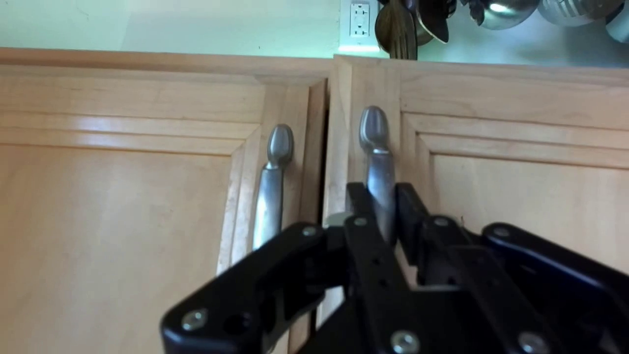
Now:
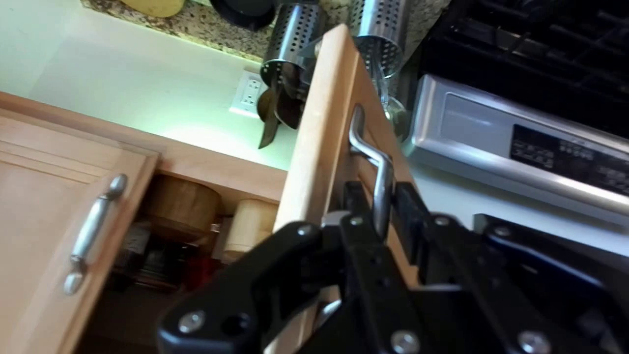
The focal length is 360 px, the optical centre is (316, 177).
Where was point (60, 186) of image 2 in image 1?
[189, 169]
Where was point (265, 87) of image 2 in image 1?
[377, 8]
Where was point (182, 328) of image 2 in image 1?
on the gripper
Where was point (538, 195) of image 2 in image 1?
out of view
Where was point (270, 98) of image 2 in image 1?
[390, 16]
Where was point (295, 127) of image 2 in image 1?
[446, 38]
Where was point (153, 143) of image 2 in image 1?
[307, 71]
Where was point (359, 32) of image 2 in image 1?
out of view
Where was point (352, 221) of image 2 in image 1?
on the gripper
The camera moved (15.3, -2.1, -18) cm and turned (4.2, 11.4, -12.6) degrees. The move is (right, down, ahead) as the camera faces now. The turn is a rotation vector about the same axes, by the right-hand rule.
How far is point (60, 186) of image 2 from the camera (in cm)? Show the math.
Same point in image 1: (189, 169)
Lens distortion: small
Corrected for the turn = (189, 169) rotated by (-4.2, -11.4, 12.6) degrees = (105, 157)
Shift in x = 105 - 60 = 45 px
Pixels from centre = 105 - 316 = -211 px
Depth = (focal length × move right - pixels from centre × move ahead) / shift = (360 × 15.3 - (-211) × (-18)) / 45 = (5508 - 3798) / 45 = 1710 / 45 = 38.0 cm
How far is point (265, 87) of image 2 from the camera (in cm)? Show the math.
Same point in image 1: (377, 8)
Lens distortion: small
Corrected for the turn = (377, 8) rotated by (-4.2, -11.4, 12.6) degrees = (335, 51)
Shift in x = 335 - 265 = 70 px
Pixels from centre = 335 - 316 = 19 px
Depth = (focal length × move right - pixels from centre × move ahead) / shift = (360 × 15.3 - 19 × (-18)) / 70 = (5508 - (-342)) / 70 = 5850 / 70 = 83.6 cm
